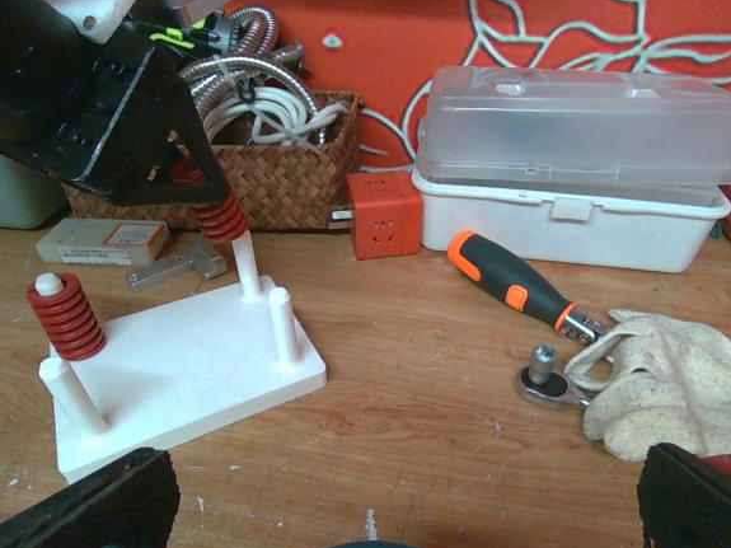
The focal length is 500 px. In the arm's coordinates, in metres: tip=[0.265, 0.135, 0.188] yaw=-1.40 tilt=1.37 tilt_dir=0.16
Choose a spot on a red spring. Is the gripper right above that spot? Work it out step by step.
Red spring: at (66, 314)
Going straight down, the gripper lands: below the picture
Offset right in the picture ≈ -0.211 m
Offset up in the picture ≈ 0.177 m
Picture right, in the arm's axes = (cos(yaw), sin(yaw)) = (cos(-1.40), sin(-1.40)) = (0.170, -0.985)
Picture up, in the arm's axes = (-sin(yaw), cos(yaw)) = (0.985, 0.170)
Move = offset right × picture right + offset up × picture up = -0.211 × (0.170, -0.985) + 0.177 × (0.985, 0.170) = (0.138, 0.238) m
New position = tip + move = (0.265, 0.135) + (0.138, 0.238) = (0.403, 0.373) m
Length of the move = √(0.138² + 0.238²) = 0.275 m
Lined up (within 0.02 m)? 0.275 ≥ 0.02, so no
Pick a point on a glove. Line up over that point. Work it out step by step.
Glove: at (684, 387)
Going straight down, the gripper lands: below the picture
Offset right in the picture ≈ 0.176 m
Offset up in the picture ≈ 0.152 m
Picture right, in the arm's axes = (cos(yaw), sin(yaw)) = (cos(-1.40), sin(-1.40)) = (0.170, -0.985)
Picture up, in the arm's axes = (-sin(yaw), cos(yaw)) = (0.985, 0.170)
Move = offset right × picture right + offset up × picture up = 0.176 × (0.170, -0.985) + 0.152 × (0.985, 0.170) = (0.180, -0.148) m
New position = tip + move = (0.265, 0.135) + (0.180, -0.148) = (0.445, -0.013) m
Length of the move = √(0.180² + (-0.148)²) = 0.233 m
Lined up before the move (within 0.02 m)? 0.233 ≥ 0.02, so no
